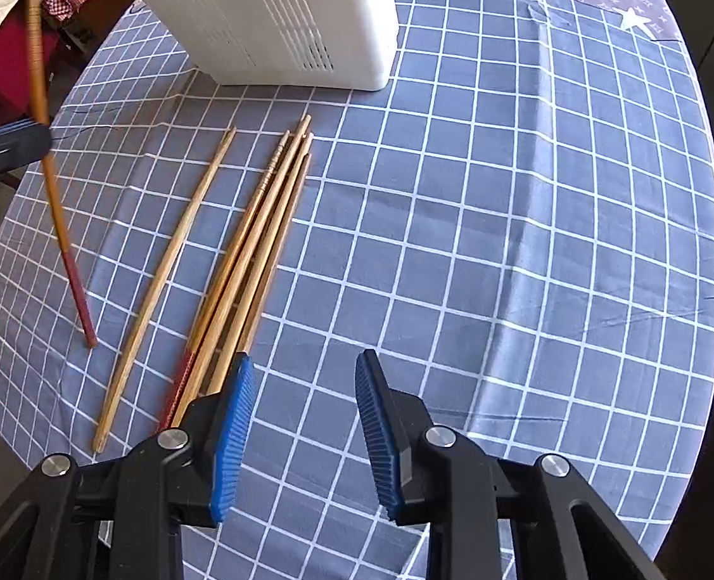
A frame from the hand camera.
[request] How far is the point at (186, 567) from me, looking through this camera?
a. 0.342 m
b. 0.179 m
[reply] b
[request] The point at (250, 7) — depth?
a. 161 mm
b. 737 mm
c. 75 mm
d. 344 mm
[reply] a
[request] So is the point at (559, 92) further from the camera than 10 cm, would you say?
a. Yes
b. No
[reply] a
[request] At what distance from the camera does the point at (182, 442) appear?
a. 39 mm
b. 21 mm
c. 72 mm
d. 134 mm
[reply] c
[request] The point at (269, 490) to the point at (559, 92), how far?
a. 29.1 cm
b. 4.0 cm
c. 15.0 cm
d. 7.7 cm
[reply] a
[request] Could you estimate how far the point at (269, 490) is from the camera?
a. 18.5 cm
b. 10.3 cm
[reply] a
